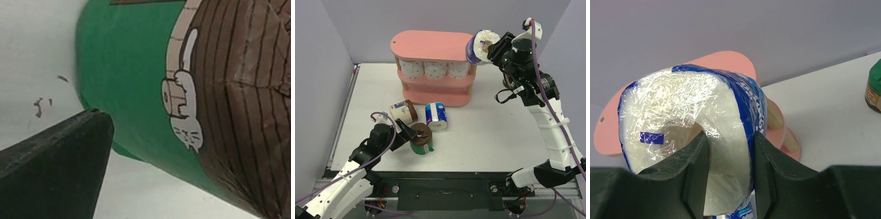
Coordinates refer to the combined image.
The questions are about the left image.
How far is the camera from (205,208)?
0.295m

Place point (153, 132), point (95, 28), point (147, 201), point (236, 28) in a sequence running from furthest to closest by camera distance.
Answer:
point (147, 201) → point (95, 28) → point (153, 132) → point (236, 28)

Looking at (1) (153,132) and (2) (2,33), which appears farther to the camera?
(2) (2,33)

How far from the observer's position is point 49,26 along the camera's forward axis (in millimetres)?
230

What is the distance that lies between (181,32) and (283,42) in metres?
0.034

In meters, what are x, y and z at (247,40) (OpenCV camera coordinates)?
(0.029, -0.020, 0.139)

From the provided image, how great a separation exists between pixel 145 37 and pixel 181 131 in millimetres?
37

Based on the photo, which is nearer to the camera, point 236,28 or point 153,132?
point 236,28

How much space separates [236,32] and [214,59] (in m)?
0.011

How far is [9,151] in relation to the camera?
0.387 feet

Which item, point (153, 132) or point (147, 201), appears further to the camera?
point (147, 201)

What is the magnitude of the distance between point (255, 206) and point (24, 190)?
7.5cm

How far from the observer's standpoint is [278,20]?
0.463 feet

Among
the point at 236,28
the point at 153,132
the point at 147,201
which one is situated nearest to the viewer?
the point at 236,28

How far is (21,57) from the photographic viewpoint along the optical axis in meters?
0.227

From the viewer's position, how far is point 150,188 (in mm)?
273

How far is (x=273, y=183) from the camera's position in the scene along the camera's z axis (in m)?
0.149

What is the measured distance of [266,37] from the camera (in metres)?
0.141

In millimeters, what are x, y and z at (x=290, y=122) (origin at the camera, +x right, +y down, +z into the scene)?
(45, 4, 148)

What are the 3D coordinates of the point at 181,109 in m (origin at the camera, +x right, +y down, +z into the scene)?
(0.012, 0.000, 0.162)

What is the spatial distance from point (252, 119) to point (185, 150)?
35mm

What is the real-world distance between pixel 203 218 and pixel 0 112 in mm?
132

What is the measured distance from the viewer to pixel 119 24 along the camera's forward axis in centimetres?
19.8
